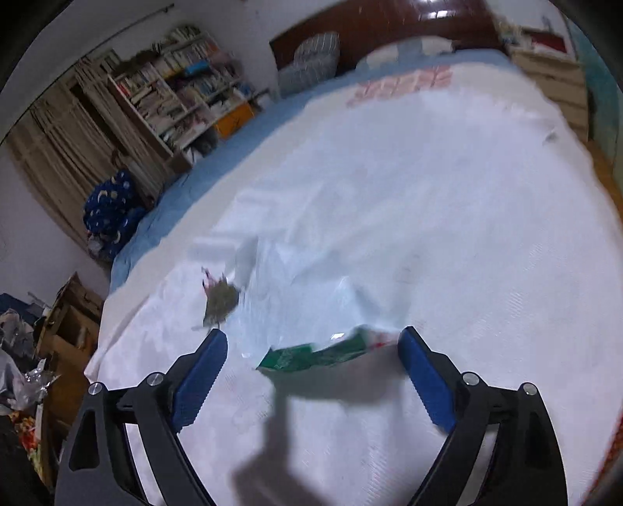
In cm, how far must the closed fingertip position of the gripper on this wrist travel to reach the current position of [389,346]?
4.2

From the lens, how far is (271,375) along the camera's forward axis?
14.2cm

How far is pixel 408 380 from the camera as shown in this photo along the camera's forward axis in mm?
102

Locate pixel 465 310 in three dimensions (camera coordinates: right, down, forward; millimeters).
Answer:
(83, 24, 109)

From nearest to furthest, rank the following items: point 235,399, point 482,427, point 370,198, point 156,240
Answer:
point 482,427
point 235,399
point 370,198
point 156,240

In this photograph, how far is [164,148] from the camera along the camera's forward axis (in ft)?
5.379

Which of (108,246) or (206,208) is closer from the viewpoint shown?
(206,208)

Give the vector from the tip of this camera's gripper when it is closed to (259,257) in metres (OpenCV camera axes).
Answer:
(-0.059, -0.047, 0.126)

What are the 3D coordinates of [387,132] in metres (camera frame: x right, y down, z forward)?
(0.122, -0.220, 0.335)

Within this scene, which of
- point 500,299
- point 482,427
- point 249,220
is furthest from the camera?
point 249,220

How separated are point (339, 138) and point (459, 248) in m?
0.369

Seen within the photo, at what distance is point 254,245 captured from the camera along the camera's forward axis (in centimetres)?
29.1

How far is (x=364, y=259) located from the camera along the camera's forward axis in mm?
180

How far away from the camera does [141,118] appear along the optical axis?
1.373 m

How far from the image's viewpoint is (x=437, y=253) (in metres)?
0.144

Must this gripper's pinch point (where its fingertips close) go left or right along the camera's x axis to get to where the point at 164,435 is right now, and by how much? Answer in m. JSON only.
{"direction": "left", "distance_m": 0.041}

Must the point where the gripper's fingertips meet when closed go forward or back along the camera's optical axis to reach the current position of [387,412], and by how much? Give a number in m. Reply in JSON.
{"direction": "back", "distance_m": 0.034}

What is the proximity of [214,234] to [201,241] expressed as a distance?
0.034 meters

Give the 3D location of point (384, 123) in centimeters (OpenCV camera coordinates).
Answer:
(13.0, -26.1, 36.6)

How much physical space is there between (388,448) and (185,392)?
0.090 m

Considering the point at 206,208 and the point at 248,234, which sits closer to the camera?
the point at 248,234

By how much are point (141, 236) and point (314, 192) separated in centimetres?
98.0

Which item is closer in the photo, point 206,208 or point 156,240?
point 206,208

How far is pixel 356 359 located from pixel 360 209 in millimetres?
159

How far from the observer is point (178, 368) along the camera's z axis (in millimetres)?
74

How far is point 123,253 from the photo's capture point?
912 mm

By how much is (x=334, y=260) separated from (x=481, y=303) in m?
0.122
